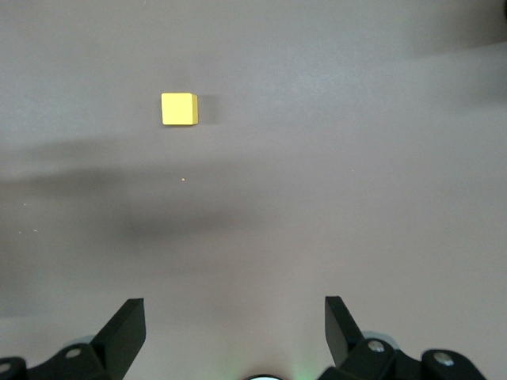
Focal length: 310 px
Question: what move, relative to the hand itself, reaches the yellow block at x=180, y=108
Answer: 4.2in left, 6.1in up, 13.7in forward

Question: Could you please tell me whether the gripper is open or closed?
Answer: The gripper is open, with a wide gap between its two fingers.

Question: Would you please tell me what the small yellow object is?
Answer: It looks like a plain cube-shaped block.

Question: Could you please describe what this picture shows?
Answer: The picture shows a small yellow block resting on a smooth grey surface with soft shadows, while two black gripper fingers reach in from the bottom edge.

